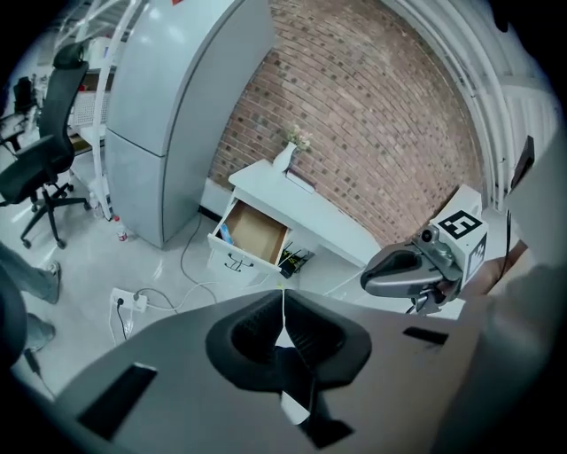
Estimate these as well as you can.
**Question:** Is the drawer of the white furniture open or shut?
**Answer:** Open

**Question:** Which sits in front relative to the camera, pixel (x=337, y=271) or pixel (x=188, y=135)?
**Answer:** pixel (x=188, y=135)

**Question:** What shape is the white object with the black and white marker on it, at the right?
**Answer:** It is shaped like a cube, with flat square faces.

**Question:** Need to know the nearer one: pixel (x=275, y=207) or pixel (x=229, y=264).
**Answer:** pixel (x=275, y=207)

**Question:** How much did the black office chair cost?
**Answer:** The photo doesn't show what the chair cost, so I can't tell.

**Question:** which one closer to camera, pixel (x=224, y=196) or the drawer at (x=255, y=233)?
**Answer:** the drawer at (x=255, y=233)

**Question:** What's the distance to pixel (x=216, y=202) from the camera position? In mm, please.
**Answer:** 1202 mm

